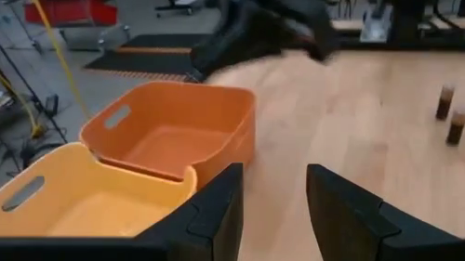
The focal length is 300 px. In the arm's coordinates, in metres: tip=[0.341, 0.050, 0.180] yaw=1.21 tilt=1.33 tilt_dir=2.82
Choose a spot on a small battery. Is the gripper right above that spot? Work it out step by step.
Small battery: at (446, 97)
Going straight down, the gripper lands: below the image
Error right in the image: about 0.219 m
Error up in the image: about 0.262 m
Image right, in the arm's axes = (cos(yaw), sin(yaw)) = (cos(1.21), sin(1.21)) = (0.353, 0.936)
Image up, in the arm's axes = (-sin(yaw), cos(yaw)) = (-0.936, 0.353)
Move = error right * image right + error up * image up = 0.219 * (0.353, 0.936) + 0.262 * (-0.936, 0.353) = (-0.168, 0.297) m
Target = tip + move = (0.341, 0.050) + (-0.168, 0.297) = (0.173, 0.347) m
Length of the move = sqrt((-0.168)^2 + 0.297^2) = 0.341 m
Lined up (within 0.02 m)? 0.341 >= 0.02, so no
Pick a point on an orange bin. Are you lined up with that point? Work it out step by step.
Orange bin: at (175, 125)
Going straight down, the gripper lands: below the image
Error right in the image: about -0.162 m
Error up in the image: about 0.311 m
Image right, in the arm's axes = (cos(yaw), sin(yaw)) = (cos(1.21), sin(1.21)) = (0.353, 0.936)
Image up, in the arm's axes = (-sin(yaw), cos(yaw)) = (-0.936, 0.353)
Move = error right * image right + error up * image up = -0.162 * (0.353, 0.936) + 0.311 * (-0.936, 0.353) = (-0.348, -0.042) m
Target = tip + move = (0.341, 0.050) + (-0.348, -0.042) = (-0.007, 0.008) m
Length of the move = sqrt((-0.348)^2 + (-0.042)^2) = 0.351 m
Lined up (within 0.02 m)? 0.351 >= 0.02, so no
